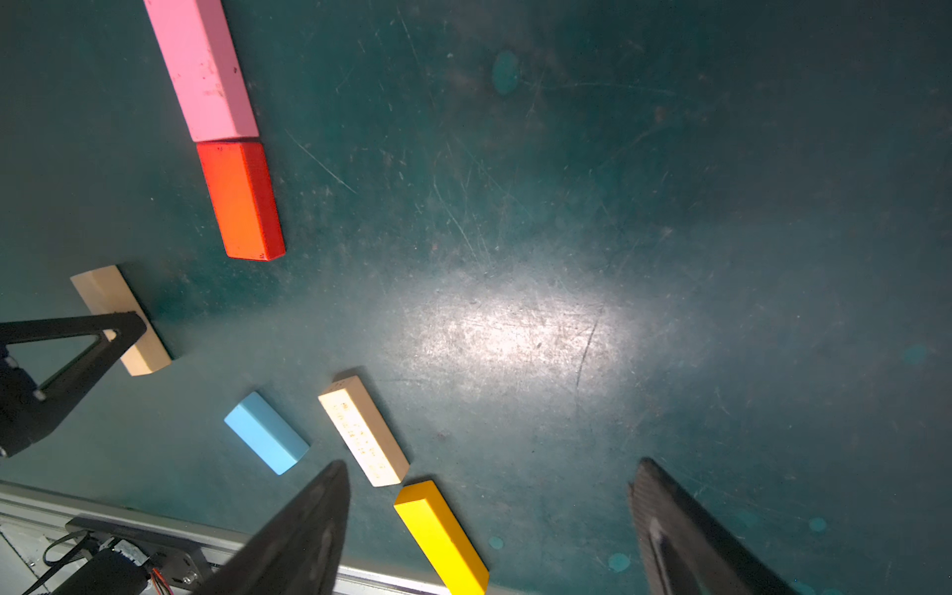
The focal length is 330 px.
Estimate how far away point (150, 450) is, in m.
0.318
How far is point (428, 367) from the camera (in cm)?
21.0
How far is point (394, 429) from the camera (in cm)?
23.5
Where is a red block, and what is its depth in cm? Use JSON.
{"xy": [233, 162], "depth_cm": 17.5}
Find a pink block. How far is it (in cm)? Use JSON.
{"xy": [190, 23], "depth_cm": 15.3}
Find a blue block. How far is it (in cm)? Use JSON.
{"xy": [259, 426], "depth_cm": 24.6}
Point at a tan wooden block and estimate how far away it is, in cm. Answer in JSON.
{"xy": [345, 399], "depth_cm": 21.6}
